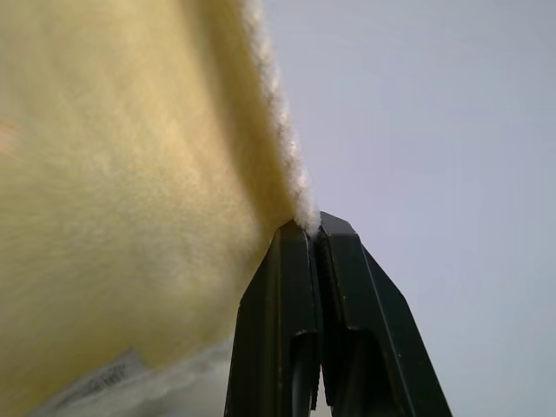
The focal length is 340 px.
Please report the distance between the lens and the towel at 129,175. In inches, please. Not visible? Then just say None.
About 3.5 inches

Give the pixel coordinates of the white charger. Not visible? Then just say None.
None

